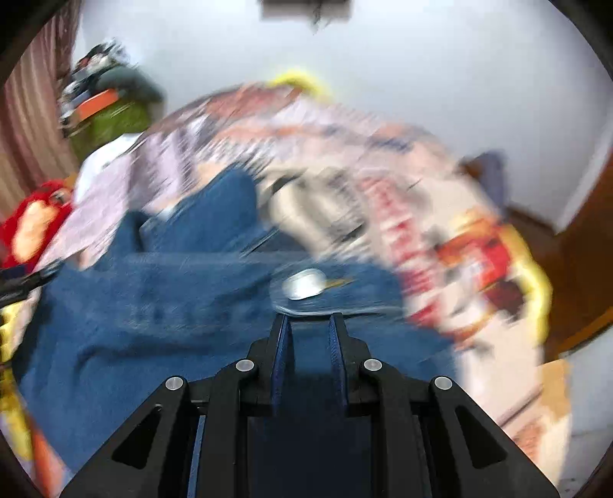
From the viewpoint of this photo, the spot at <259, 390> is 68 millimetres away.
Seen from the camera, the spot at <482, 107> lies at a depth of 777 millimetres.
The vector from the spot at <259, 390> to the spot at <295, 375> has a length of 46 millimetres.
